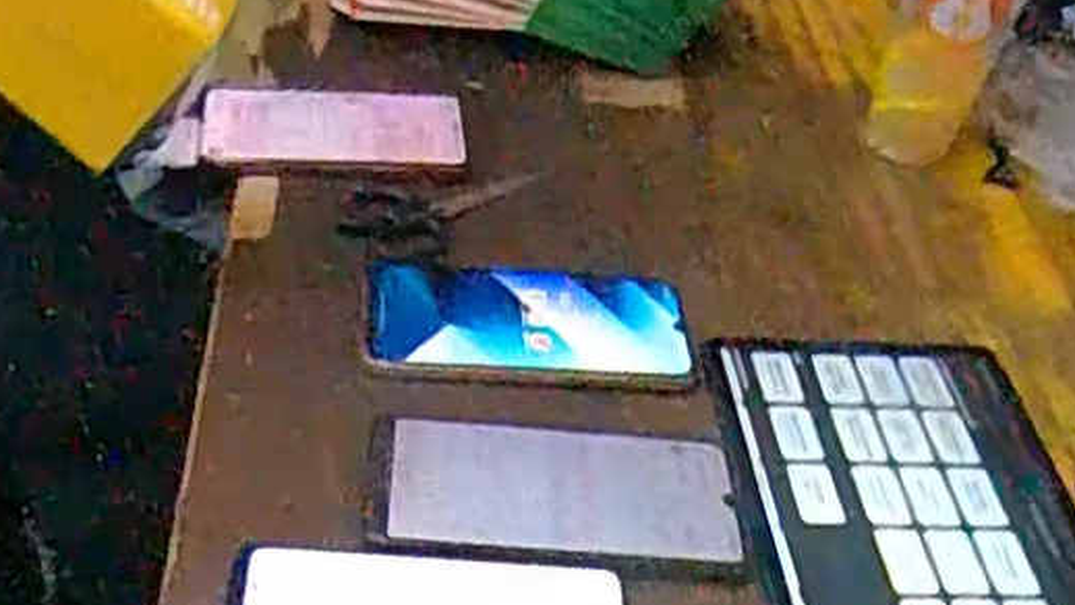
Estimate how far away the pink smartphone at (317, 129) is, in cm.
75.8
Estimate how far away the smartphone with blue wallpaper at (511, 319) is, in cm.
66.1
